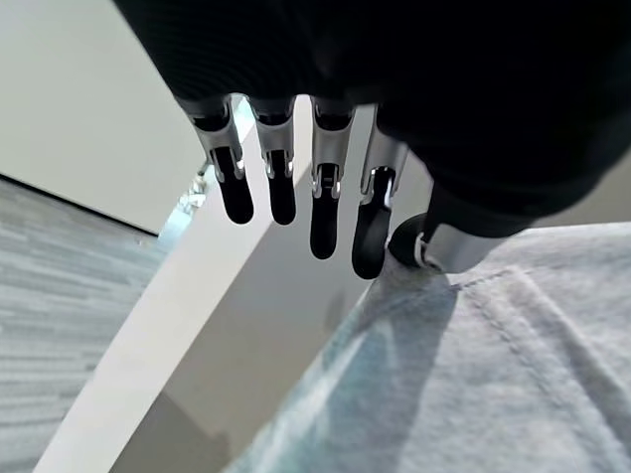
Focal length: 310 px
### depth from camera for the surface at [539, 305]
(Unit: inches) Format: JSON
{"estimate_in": 3.6}

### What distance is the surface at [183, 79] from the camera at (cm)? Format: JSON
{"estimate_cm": 7.6}

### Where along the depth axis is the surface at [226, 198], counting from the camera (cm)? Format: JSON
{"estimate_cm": 14.5}

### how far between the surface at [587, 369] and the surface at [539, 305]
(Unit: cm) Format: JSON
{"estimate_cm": 2.0}

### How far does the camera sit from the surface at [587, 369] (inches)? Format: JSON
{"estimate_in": 3.1}

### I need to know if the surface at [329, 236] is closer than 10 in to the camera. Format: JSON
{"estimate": true}

